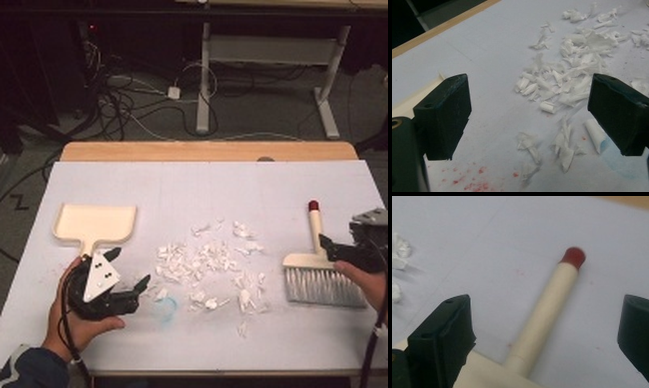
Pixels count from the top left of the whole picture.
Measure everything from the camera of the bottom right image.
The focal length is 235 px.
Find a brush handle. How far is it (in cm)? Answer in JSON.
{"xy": [544, 316], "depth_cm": 20.5}
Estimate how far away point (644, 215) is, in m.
0.316
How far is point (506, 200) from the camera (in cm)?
30.8
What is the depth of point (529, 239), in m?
0.267
